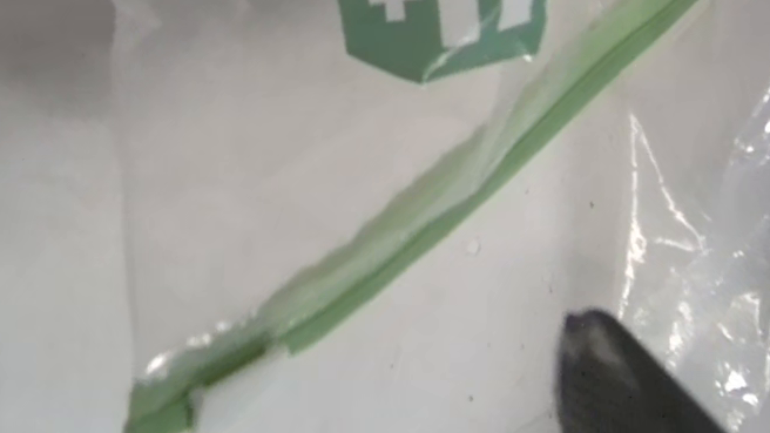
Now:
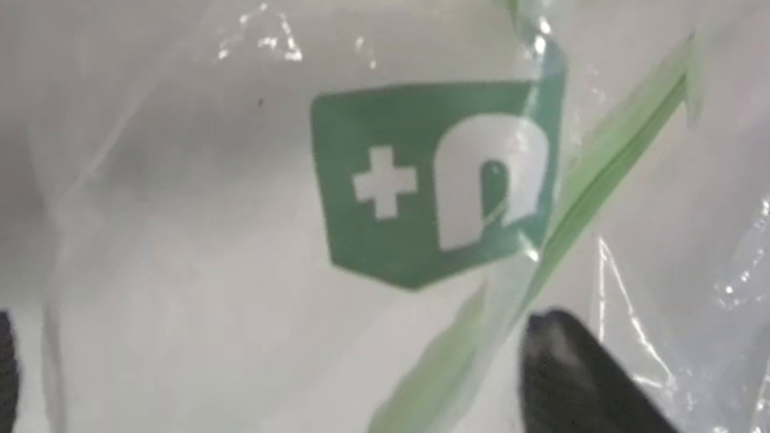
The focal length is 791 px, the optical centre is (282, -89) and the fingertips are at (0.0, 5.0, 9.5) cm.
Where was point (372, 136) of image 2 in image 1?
out of view
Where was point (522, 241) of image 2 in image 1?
[519, 47]
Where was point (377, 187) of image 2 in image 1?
out of view
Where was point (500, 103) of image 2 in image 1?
out of view
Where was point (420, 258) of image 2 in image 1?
[426, 56]
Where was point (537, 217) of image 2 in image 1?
[530, 26]
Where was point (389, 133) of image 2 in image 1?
out of view
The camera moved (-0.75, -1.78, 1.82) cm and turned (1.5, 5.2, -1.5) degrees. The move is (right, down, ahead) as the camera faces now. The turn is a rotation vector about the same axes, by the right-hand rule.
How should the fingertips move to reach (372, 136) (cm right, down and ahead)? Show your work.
Same point in image 1: out of view, so can't triangulate
Depth by eye ≈ 10.0 cm
Right of the camera = (x - centre x) * depth / focal length = (372 - 282) * 10.0 / 791 = 1.1 cm
Down from the camera = (y - centre y) * depth / focal length = (136 - (-89)) * 10.0 / 791 = 2.8 cm
Offset = (right, down, depth) - fingertips = (1.1, 2.8, 10.0) - (0.0, 5.0, 9.5) = (1.1, -2.2, 0.5) cm
If I closed now, would that point be between the fingertips? no
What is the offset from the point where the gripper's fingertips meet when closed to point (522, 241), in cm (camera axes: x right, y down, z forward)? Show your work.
Same point in image 1: (519, 47)
Lens distortion: small
Corrected for the turn = (519, 47) rotated by (-1.5, -5.2, 1.5) degrees = (440, 70)
Disparity in y = 70 - 241 = -171 px
Pixels from centre = 70 - (-89) = 159 px
Depth = (focal length * move down - pixels from centre * move ahead) / disparity = (791 * (-1.78) - 159 * 1.82) / (-171) = (-1407.98 - 289.38) / (-171) = -1697.36 / (-171) = 9.9 cm
Right of the camera ≈ 3.0 cm
Down from the camera ≈ 3.9 cm
Offset = (right, down, depth) - fingertips = (3.0, 3.9, 9.9) - (0.0, 5.0, 9.5) = (3.0, -1.1, 0.4) cm
If I closed now, would that point be between the fingertips? maybe
